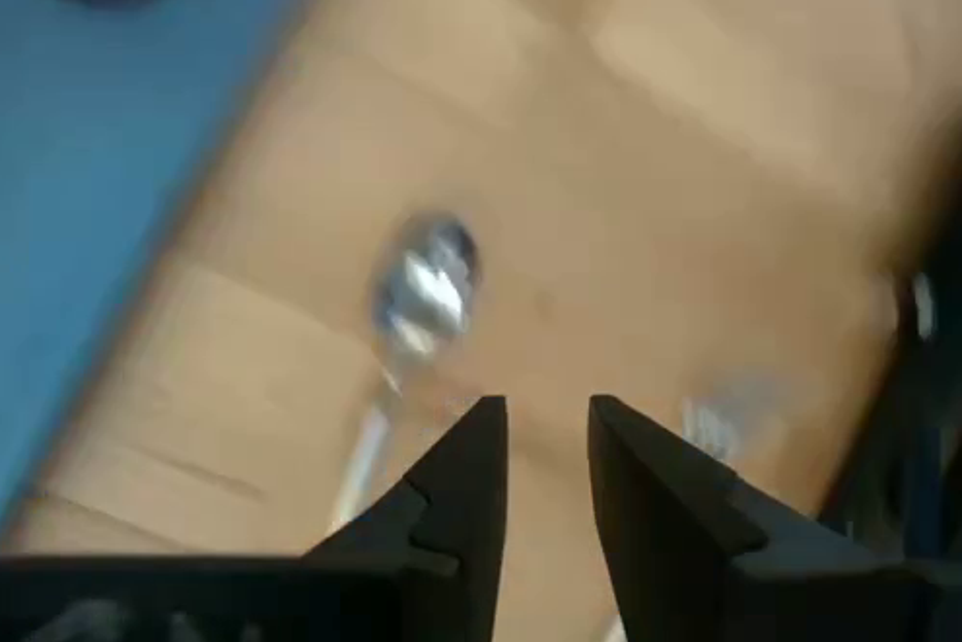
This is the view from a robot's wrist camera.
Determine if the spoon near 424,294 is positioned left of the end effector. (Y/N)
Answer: Y
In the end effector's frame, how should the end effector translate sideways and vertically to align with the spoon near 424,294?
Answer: The gripper should go 3.8 centimetres left and 2.3 centimetres down.
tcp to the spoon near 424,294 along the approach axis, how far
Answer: 13.5 centimetres in the pointing direction.
